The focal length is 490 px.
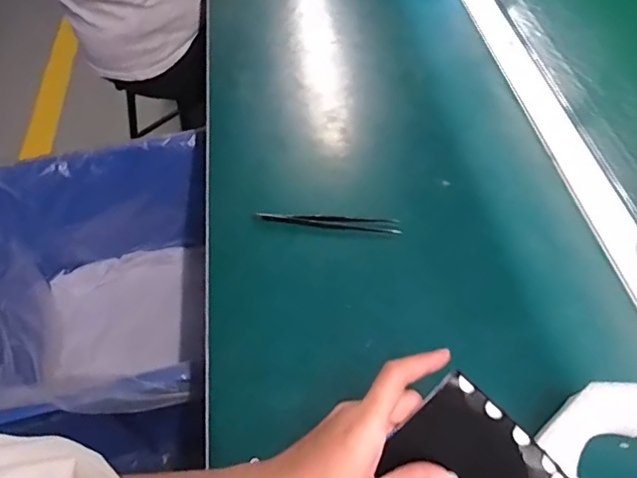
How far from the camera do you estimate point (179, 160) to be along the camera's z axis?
2.687 feet

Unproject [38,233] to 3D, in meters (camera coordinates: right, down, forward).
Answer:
(-0.491, -0.010, 0.861)

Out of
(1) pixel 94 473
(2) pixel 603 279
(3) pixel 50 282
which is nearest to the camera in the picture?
(1) pixel 94 473

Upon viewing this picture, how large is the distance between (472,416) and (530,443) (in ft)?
0.110

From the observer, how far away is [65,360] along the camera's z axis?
0.875 m

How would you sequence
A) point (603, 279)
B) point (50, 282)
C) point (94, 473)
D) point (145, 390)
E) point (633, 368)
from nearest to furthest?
1. point (94, 473)
2. point (633, 368)
3. point (603, 279)
4. point (145, 390)
5. point (50, 282)

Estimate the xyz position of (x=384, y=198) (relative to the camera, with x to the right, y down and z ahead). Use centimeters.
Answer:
(6.3, -3.8, 46.9)

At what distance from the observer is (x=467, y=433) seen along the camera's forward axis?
0.281 meters

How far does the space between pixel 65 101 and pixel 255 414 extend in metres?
1.809

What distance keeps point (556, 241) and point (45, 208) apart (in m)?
0.780

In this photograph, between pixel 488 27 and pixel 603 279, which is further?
pixel 488 27

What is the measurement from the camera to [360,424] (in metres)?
0.262

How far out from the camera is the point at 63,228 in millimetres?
876

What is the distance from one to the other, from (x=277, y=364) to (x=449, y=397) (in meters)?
0.141

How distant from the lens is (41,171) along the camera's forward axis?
76.8cm

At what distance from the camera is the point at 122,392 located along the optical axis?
545 millimetres

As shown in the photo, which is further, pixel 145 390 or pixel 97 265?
pixel 97 265

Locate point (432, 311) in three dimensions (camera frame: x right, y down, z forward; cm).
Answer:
(9.3, 5.9, 40.1)

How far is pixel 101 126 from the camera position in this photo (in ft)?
6.254

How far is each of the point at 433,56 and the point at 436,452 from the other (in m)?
0.495

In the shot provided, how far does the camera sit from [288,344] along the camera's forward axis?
1.268ft

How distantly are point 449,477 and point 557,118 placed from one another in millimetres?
435

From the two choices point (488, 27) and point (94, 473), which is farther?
point (488, 27)
